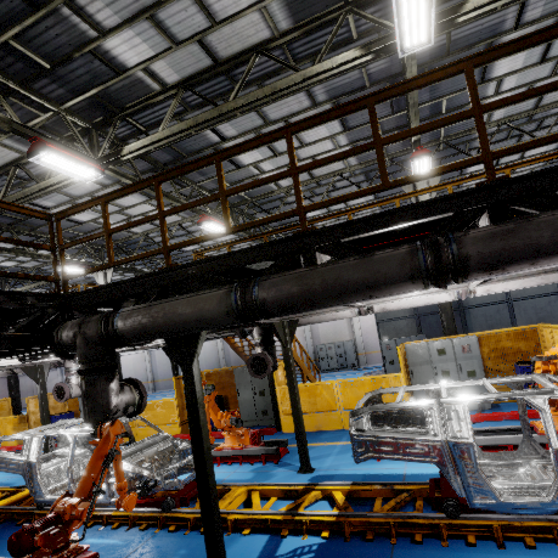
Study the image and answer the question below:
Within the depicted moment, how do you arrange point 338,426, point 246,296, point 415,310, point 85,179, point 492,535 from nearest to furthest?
point 246,296, point 492,535, point 85,179, point 338,426, point 415,310

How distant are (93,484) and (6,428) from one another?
15.9 metres

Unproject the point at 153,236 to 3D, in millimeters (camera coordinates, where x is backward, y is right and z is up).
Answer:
(-19759, -6368, 2068)

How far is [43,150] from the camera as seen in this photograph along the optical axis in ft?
27.3

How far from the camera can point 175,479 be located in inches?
268

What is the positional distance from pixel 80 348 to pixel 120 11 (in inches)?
239

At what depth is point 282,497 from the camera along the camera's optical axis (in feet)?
23.4

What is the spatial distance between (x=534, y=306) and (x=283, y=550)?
1696 cm

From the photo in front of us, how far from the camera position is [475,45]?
9.81 m

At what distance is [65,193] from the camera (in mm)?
13578

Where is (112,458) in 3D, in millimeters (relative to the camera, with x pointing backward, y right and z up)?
(-5363, -2415, -2616)

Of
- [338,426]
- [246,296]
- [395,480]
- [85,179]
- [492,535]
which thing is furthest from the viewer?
[338,426]

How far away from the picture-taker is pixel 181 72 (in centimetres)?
901

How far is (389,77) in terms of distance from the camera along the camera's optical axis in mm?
10467

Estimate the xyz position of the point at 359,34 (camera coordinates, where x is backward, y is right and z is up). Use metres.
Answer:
(-8.85, 1.70, 5.18)

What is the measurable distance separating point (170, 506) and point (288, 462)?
3.41 meters

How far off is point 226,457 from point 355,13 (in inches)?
405

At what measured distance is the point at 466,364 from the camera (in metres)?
11.8

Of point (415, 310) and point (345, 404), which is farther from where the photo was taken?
point (415, 310)

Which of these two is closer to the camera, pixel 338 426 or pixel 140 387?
pixel 140 387

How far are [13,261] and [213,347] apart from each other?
17553 mm

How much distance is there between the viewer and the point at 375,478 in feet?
24.4

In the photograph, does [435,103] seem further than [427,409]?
Yes
